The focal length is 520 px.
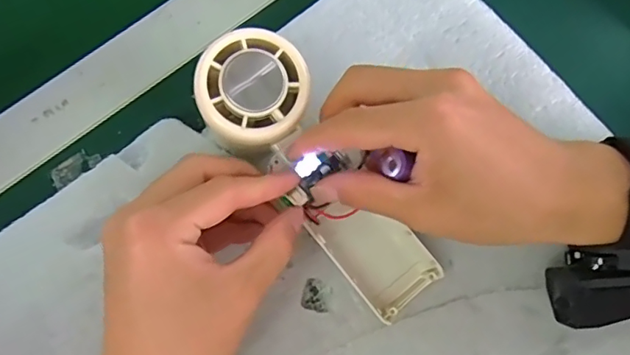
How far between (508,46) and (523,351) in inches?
6.93

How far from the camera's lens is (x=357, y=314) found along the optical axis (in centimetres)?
28.3

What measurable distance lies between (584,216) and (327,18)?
18.2cm

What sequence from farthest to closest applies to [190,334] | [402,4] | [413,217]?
[402,4] > [413,217] > [190,334]

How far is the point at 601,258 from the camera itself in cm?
25.2

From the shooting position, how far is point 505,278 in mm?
286

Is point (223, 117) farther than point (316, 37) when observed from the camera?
No

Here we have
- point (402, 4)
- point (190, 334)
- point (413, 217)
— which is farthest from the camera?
point (402, 4)

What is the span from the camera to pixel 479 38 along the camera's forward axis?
31.4 centimetres

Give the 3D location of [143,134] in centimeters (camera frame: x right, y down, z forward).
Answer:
(-10.0, -2.5, 30.3)

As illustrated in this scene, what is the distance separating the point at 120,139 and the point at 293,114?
0.120 meters

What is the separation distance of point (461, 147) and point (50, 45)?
596mm

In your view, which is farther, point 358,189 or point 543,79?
point 543,79

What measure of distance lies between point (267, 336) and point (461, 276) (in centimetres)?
11.2

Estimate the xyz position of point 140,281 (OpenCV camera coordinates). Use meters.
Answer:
(-0.071, 0.042, 0.209)

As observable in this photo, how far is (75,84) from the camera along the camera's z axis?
31.5cm

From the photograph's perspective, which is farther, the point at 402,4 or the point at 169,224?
the point at 402,4

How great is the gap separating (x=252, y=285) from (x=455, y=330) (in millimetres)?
120

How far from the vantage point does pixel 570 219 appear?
0.229 m

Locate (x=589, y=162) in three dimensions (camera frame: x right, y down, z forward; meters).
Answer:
(0.126, -0.007, 0.236)

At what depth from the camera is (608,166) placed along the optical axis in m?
0.237

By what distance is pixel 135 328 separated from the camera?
0.211m

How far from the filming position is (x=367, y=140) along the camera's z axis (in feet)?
0.747
